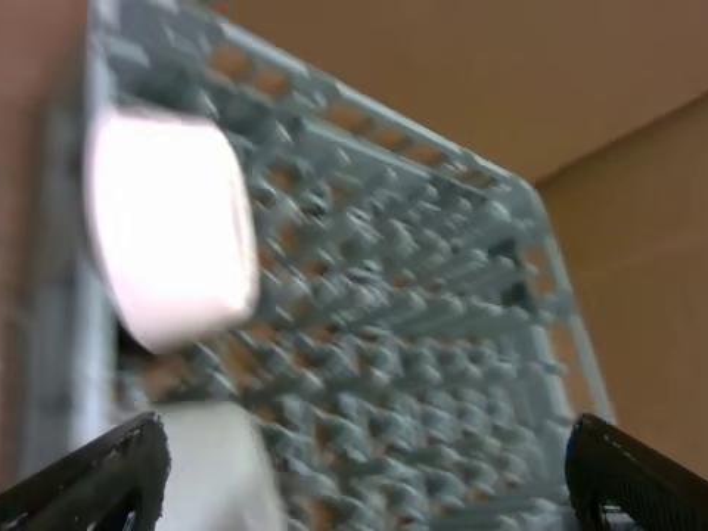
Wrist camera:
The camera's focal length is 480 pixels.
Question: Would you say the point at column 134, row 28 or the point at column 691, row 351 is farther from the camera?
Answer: the point at column 691, row 351

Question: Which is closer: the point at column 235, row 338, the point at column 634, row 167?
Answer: the point at column 235, row 338

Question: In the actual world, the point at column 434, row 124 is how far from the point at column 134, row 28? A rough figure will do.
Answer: approx. 43 centimetres

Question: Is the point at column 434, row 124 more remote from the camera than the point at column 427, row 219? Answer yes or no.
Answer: yes

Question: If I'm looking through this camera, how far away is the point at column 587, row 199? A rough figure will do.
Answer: approx. 77 centimetres

